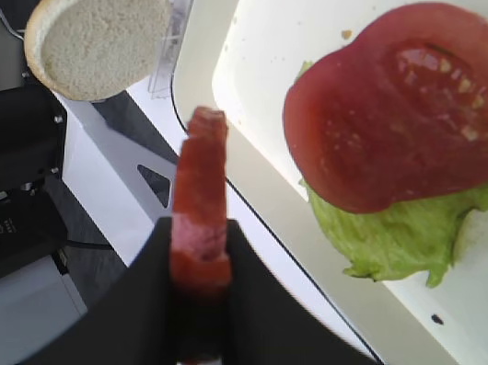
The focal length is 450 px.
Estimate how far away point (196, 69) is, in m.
0.26
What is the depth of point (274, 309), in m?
0.08
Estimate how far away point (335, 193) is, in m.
0.17
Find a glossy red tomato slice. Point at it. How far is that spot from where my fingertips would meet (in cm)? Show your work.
Where the fingertips would meet: at (198, 254), depth ≈ 11.9 cm
Glossy red tomato slice: at (388, 117), depth ≈ 15.1 cm
Forward = object depth − fingertip depth = 15.1 − 11.9 = 3.2 cm
Right of the fingertips ≈ 6.3 cm
Down from the fingertips ≈ -3.7 cm
Straight-line distance = √(forward² + right² + down²) = √(3.2² + 6.3² + (-3.7)²) = 8.0 cm
